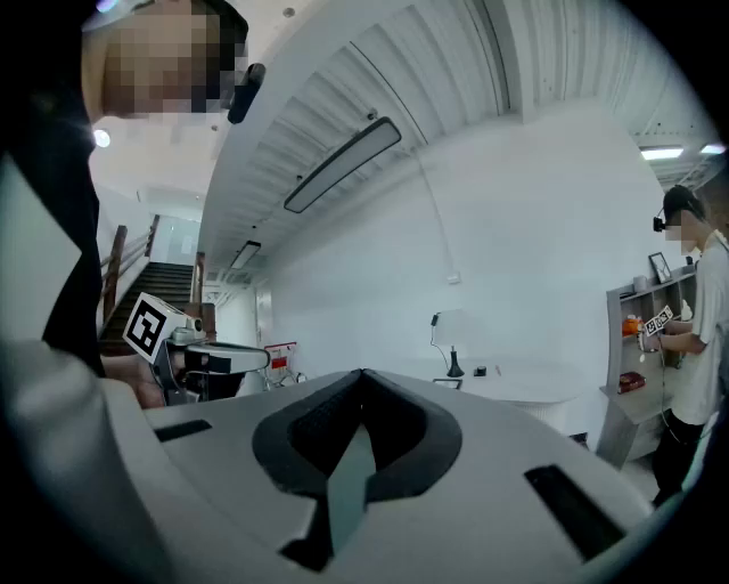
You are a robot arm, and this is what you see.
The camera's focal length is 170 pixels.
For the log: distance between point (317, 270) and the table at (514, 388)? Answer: The vector from point (317, 270) to the table at (514, 388) has a length of 2.09 meters.
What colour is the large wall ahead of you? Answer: The wall is white.
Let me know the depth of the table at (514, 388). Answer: The table at (514, 388) appears at a camera distance of 0.53 meters.
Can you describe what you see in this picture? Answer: A wide-angle view past a gripper shows a white room with a staircase, a white table with a lamp, and two people holding devices with black-and-white markers.
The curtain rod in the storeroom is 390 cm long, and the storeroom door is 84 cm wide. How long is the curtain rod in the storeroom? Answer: 390 cm
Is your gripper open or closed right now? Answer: It looks closed.
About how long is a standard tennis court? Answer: About 23.8 metres
